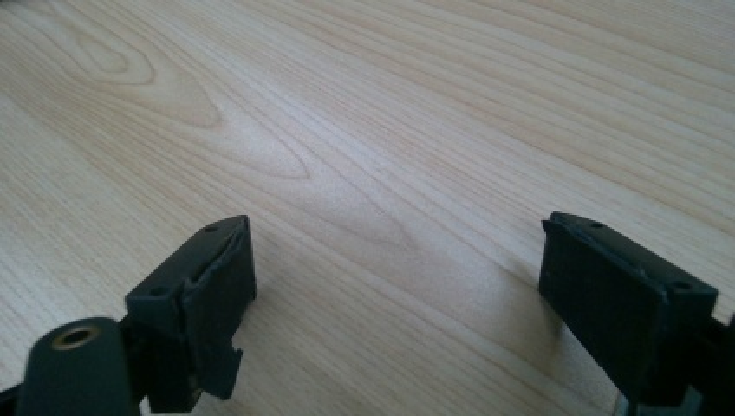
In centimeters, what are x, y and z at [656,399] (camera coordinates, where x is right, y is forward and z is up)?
(4.8, 6.2, -3.2)

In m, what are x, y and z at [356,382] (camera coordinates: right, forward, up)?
(-0.003, 0.096, -0.044)

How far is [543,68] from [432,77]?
4.4 cm

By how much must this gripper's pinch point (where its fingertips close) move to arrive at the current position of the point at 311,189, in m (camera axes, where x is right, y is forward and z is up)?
(-0.027, 0.008, 0.012)

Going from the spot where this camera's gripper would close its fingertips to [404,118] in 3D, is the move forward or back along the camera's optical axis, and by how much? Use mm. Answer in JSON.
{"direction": "forward", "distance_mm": 21}

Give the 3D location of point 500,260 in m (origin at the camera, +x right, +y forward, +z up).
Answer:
(0.039, 0.110, -0.016)

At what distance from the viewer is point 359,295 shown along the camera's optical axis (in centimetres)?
10.6

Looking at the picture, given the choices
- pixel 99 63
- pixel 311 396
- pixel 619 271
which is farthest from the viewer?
pixel 99 63

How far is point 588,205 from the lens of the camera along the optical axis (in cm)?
11.9

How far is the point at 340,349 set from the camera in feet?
0.326

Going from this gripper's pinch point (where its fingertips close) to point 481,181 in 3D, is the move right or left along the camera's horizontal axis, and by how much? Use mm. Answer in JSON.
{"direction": "right", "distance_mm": 28}

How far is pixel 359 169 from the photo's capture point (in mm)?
124

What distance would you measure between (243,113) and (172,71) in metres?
0.037

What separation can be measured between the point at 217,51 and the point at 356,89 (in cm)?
6.0

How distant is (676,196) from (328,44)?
0.135 metres

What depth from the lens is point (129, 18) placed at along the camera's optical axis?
160mm

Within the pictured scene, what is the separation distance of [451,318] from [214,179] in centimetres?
8.5

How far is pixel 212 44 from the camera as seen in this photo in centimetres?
15.2

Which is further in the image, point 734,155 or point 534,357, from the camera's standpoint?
point 734,155

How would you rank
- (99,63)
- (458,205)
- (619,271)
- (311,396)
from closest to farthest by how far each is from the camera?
(619,271) < (311,396) < (458,205) < (99,63)

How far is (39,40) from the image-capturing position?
0.154m

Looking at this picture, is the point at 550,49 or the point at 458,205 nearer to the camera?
the point at 458,205

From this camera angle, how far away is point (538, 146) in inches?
5.07

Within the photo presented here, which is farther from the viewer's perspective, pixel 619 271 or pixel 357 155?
pixel 357 155

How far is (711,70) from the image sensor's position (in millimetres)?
145

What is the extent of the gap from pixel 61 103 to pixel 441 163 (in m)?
0.140

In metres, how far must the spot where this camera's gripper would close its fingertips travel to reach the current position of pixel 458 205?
0.022
